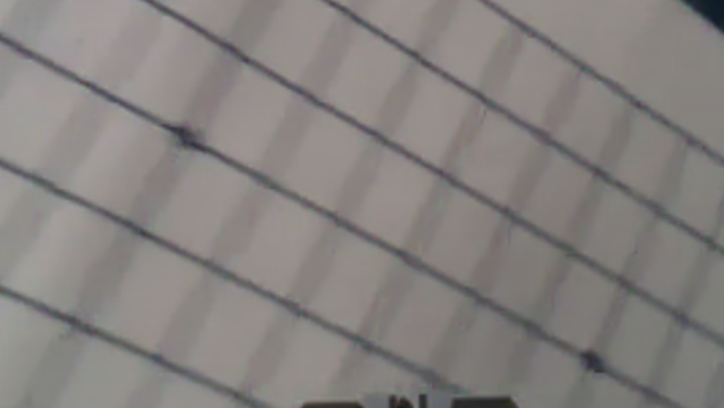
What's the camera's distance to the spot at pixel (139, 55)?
28.6 centimeters
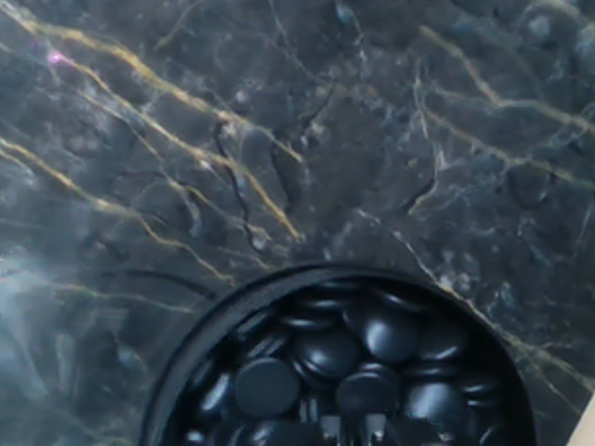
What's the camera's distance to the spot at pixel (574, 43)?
35.0 centimeters
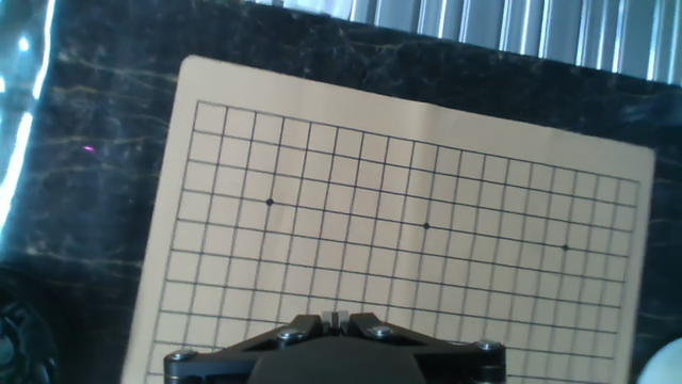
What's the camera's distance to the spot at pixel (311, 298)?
39.5 centimeters
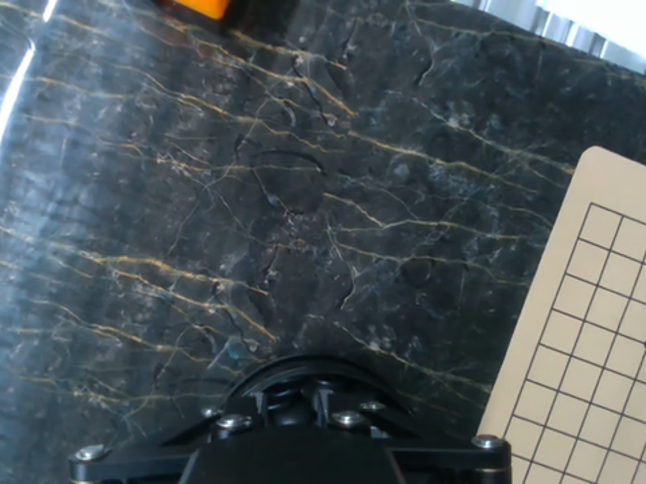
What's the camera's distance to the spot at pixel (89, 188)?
35.9 centimeters
